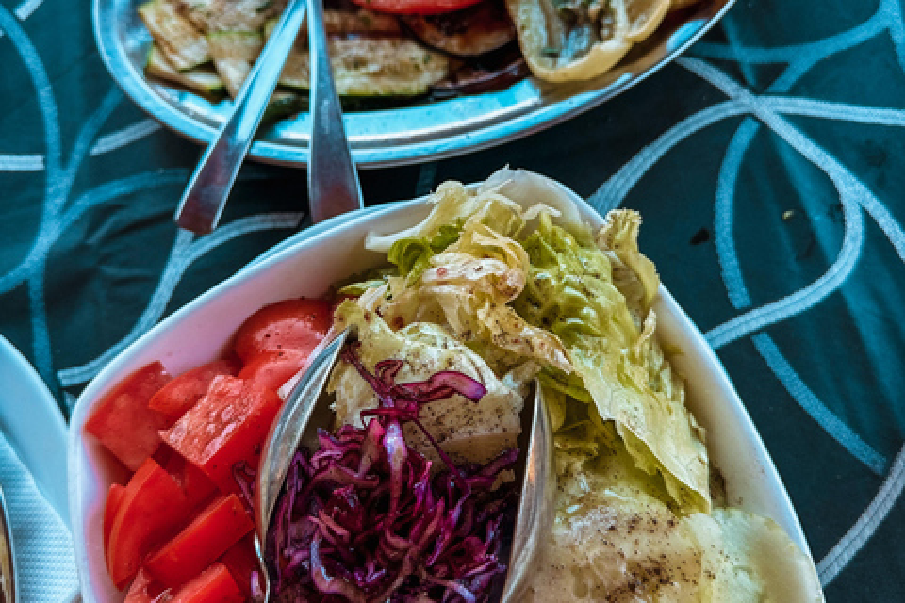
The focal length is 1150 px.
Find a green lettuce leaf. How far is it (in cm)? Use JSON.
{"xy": [617, 347], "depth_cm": 49.8}
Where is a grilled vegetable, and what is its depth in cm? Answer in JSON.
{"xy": [368, 57], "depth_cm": 61.3}
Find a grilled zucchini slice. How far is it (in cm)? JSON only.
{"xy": [183, 78], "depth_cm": 60.3}
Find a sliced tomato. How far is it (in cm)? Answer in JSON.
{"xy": [144, 519], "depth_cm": 49.0}
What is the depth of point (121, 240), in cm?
62.0
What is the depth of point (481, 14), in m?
0.620
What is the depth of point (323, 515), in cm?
45.9
